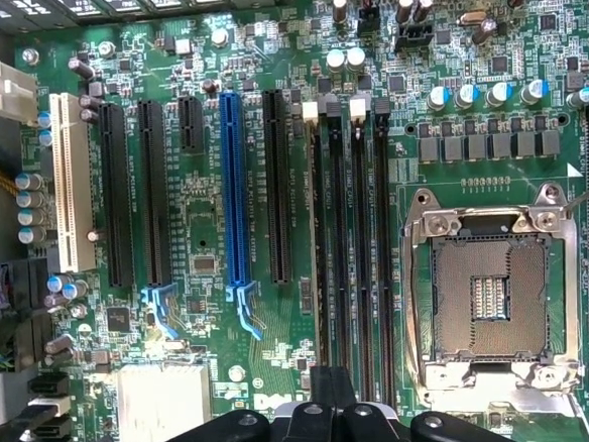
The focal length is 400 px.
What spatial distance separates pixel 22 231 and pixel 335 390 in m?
0.176

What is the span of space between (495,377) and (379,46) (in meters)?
0.162

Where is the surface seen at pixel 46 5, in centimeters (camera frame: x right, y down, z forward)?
(-11.4, -10.0, 18.4)

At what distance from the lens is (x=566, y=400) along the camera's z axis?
168 mm

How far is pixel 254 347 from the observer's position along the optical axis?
7.72 inches

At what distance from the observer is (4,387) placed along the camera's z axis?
199 millimetres

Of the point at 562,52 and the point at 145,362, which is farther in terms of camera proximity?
the point at 145,362

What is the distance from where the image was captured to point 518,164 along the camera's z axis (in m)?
0.179

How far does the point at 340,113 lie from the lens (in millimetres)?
170

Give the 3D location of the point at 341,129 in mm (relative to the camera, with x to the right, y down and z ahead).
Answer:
(21, -41, 177)

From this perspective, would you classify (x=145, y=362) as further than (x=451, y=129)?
Yes

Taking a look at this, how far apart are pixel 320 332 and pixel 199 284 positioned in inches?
2.55

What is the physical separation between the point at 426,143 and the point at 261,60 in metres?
0.088

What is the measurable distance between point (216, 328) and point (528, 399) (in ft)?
0.484

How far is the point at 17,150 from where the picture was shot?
20.8 centimetres

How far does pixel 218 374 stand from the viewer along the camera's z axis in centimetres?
19.9

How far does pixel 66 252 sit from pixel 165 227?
48mm

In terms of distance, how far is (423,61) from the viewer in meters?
0.184

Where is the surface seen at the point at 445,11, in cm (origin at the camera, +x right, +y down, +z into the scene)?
(6.9, -9.6, 18.2)

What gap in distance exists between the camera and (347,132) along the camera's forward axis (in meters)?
0.187
